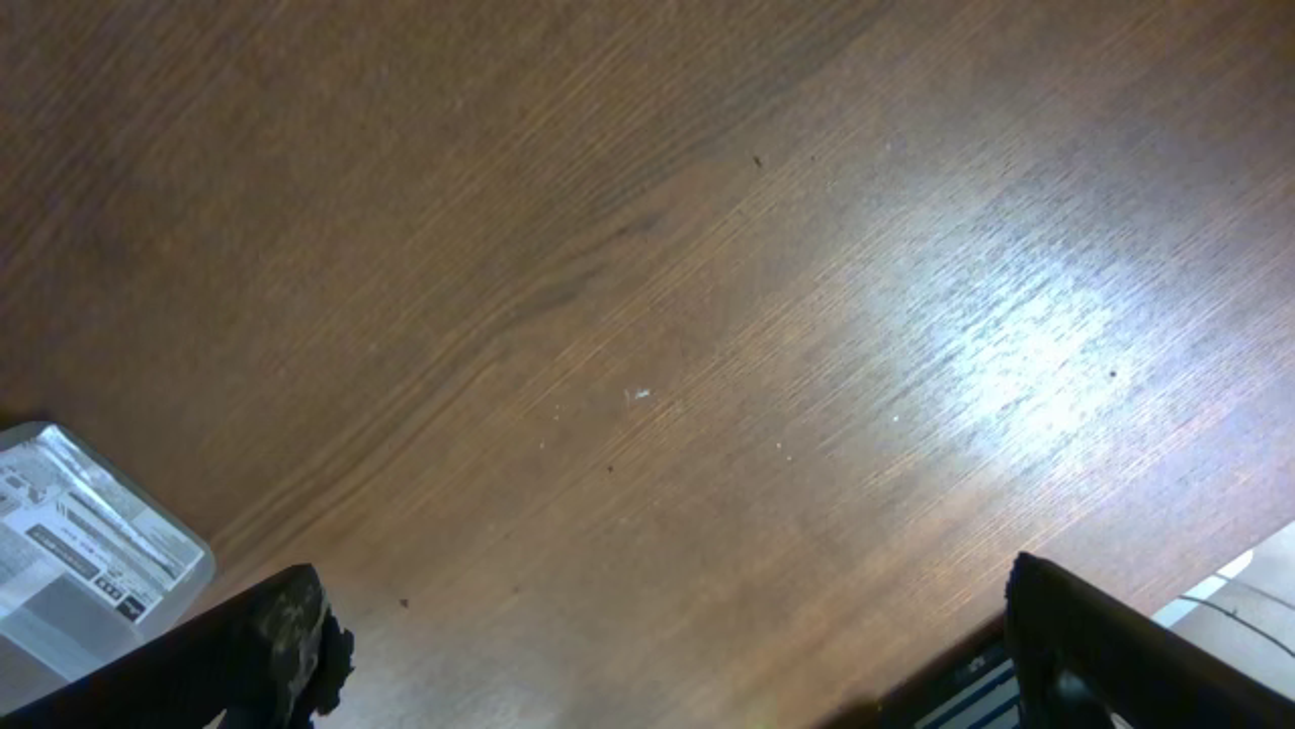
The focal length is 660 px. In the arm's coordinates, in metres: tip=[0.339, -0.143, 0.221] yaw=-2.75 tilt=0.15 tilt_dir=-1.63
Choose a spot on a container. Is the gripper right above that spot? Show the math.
Container: pixel (106, 565)
Going straight down, the gripper lands at: (612, 297)
Gap right in the picture ≈ -0.220 m
Gap up in the picture ≈ -0.104 m
Picture right, in the arm's axes = (cos(yaw), sin(yaw)) = (cos(-2.75), sin(-2.75)) = (-0.924, -0.382)
Picture up, in the arm's axes = (-sin(yaw), cos(yaw)) = (0.382, -0.924)
Move = gap right × picture right + gap up × picture up = -0.220 × (-0.924, -0.382) + (-0.104) × (0.382, -0.924) = (0.164, 0.180) m
Target = tip + move = (0.339, -0.143) + (0.164, 0.180) = (0.503, 0.037) m
Distance to move = √(0.164² + 0.180²) = 0.244 m
Lined up (within 0.02 m)? 0.244 ≥ 0.02, so no
